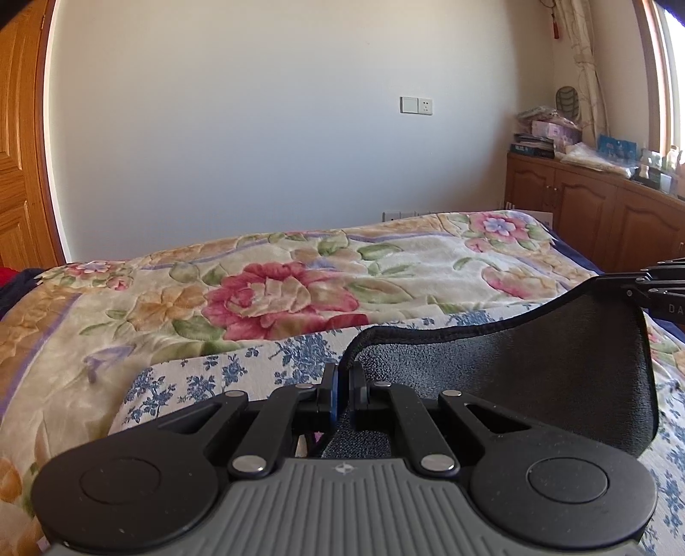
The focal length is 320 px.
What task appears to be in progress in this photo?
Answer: Handling or folding a dark grey cloth
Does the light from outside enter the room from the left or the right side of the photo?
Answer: The right side
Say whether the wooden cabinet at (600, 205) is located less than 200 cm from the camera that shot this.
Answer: Yes
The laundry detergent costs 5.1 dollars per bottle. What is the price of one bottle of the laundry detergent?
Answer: 5.1 dollars
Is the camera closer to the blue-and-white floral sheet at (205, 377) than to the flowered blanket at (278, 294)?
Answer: Yes
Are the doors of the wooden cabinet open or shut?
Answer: Shut
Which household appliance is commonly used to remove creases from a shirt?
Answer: An iron
